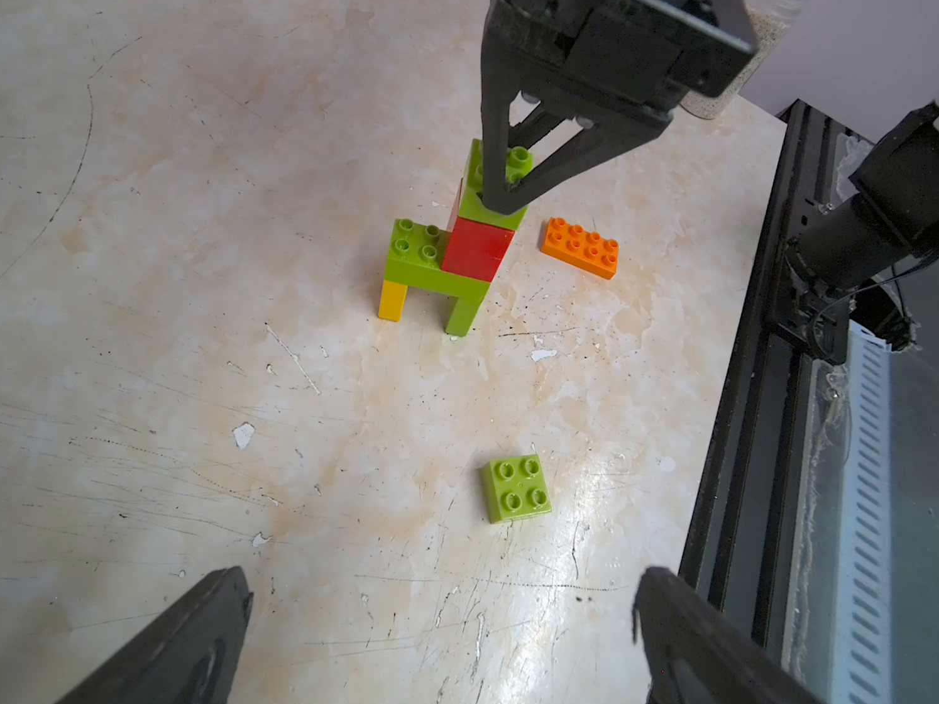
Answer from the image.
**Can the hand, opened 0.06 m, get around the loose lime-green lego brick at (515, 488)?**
yes

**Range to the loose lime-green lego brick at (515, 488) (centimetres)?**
It's about 24.1 cm away.

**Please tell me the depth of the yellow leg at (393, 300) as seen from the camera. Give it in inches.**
10.9 in.

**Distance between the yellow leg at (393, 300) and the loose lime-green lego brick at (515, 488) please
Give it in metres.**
0.133 m

